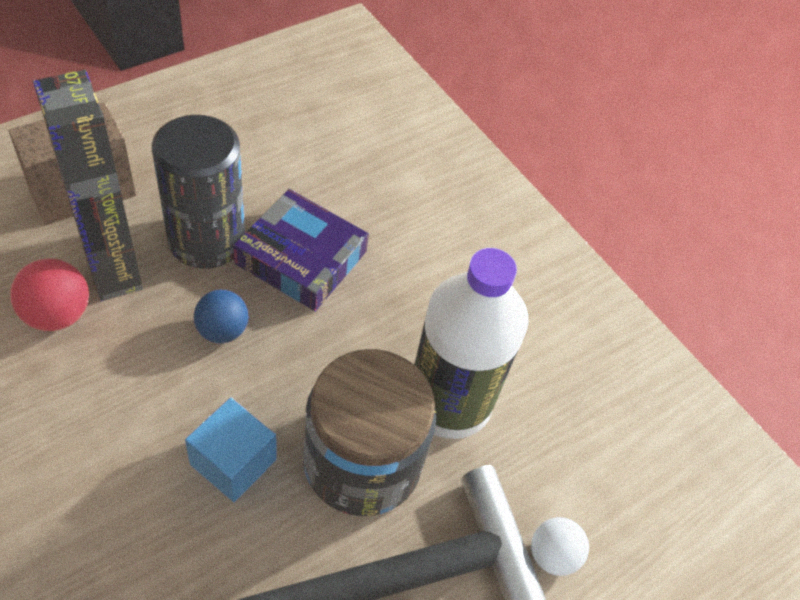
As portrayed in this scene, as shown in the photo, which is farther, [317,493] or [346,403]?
[317,493]

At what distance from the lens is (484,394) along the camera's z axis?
635 mm

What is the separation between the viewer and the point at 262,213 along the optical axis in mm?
795

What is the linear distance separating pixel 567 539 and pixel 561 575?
29 mm

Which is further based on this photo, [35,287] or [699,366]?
[699,366]

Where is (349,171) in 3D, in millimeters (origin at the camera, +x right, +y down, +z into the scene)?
(-48, -121, 835)

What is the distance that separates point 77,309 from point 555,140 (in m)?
1.387

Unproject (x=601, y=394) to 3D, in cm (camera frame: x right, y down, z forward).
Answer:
(16.6, 7.8, 72.6)

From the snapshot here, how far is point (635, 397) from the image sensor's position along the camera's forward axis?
2.389ft

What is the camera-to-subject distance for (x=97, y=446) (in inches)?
25.74

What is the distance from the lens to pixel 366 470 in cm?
57.8

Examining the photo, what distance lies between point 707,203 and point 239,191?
1369 millimetres

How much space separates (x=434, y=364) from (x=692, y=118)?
1566mm

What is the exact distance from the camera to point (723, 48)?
83.99 inches

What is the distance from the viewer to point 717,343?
5.363 feet

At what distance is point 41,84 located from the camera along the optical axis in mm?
584

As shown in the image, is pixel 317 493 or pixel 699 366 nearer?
pixel 317 493
